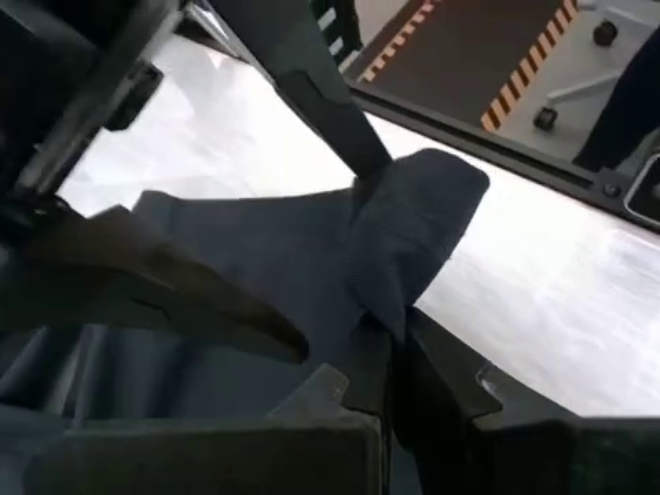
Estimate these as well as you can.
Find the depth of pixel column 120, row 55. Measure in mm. 104 millimetres
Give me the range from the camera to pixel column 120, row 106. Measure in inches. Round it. 5 inches
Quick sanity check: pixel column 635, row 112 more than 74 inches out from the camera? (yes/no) no
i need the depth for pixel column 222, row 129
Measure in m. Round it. 0.34 metres
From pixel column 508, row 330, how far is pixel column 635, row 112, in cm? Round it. 87 centimetres
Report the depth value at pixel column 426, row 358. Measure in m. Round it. 0.08 metres
